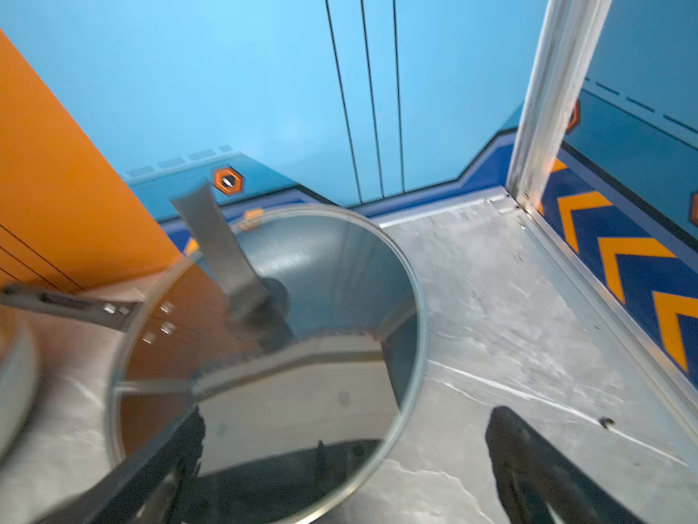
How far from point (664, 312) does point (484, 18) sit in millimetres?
369

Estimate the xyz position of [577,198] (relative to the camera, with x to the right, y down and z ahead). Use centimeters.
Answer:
(31.7, -8.2, 41.0)

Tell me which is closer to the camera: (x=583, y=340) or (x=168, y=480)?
(x=168, y=480)

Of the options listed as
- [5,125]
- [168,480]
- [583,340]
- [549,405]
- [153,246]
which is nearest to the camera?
[168,480]

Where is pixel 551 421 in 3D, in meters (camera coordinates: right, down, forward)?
(0.185, 0.136, 0.275)

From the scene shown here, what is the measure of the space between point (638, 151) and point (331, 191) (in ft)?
1.219

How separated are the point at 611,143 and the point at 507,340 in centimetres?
24.7

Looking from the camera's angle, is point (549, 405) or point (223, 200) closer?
point (549, 405)

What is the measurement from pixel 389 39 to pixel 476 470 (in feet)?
1.401

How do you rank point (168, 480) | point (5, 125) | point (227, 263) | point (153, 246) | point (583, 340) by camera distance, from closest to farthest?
point (168, 480), point (227, 263), point (583, 340), point (5, 125), point (153, 246)

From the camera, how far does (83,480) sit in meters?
0.314

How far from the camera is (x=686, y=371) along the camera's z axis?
1.046 feet

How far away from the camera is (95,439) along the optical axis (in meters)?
0.339

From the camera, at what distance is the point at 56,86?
319 millimetres

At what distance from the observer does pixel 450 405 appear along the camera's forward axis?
297mm

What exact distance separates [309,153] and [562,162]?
36.3cm

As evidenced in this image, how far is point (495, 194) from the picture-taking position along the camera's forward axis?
0.498m

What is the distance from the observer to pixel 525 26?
0.354 meters

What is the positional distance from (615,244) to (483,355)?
0.729ft

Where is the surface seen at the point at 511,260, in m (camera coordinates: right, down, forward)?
(0.214, -0.002, 0.389)

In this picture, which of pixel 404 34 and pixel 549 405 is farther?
pixel 404 34

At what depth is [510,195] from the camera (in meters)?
0.508

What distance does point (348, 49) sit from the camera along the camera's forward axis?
341 mm
